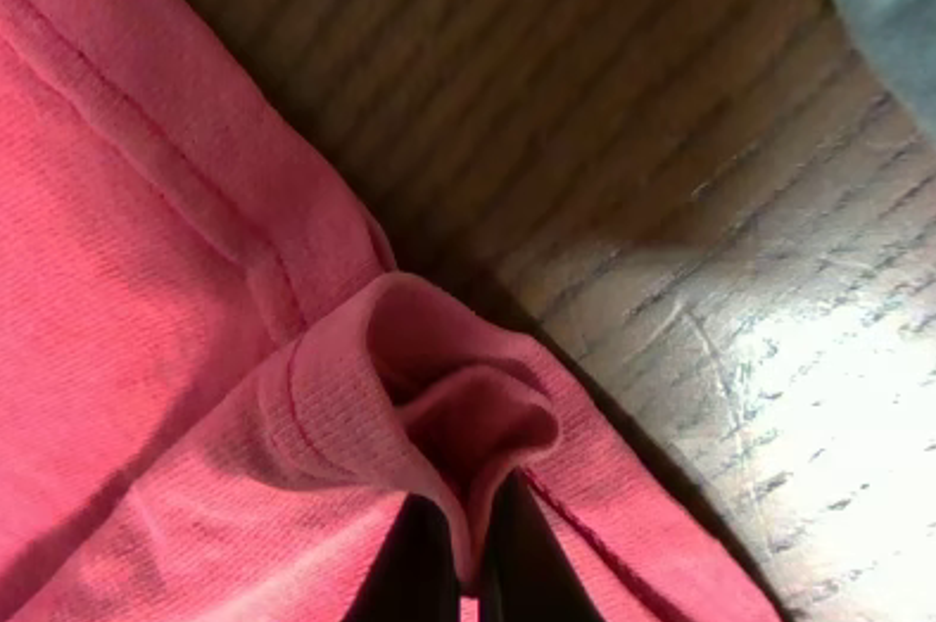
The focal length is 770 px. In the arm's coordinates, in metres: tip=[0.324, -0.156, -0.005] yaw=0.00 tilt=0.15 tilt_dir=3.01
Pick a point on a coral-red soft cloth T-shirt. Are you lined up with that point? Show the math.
Coral-red soft cloth T-shirt: at (98, 390)
Going straight down, the gripper lands at: (470, 488)
Error right in the picture ~ -0.052 m
Error up in the picture ~ 0.009 m
Picture right, in the arm's axes = (cos(yaw), sin(yaw)) = (cos(0.00), sin(0.00)) = (1.000, 0.000)
Picture up, in the arm's axes = (-sin(yaw), cos(yaw)) = (0.000, 1.000)
Move = error right * picture right + error up * picture up = -0.052 * (1.000, 0.000) + 0.009 * (0.000, 1.000) = (-0.052, 0.009) m
New position = tip + move = (0.324, -0.156) + (-0.052, 0.009) = (0.272, -0.147) m
Distance to move = sqrt((-0.052)**2 + 0.009**2) = 0.053 m
Lined up (within 0.02 m)? 0.053 >= 0.02, so no
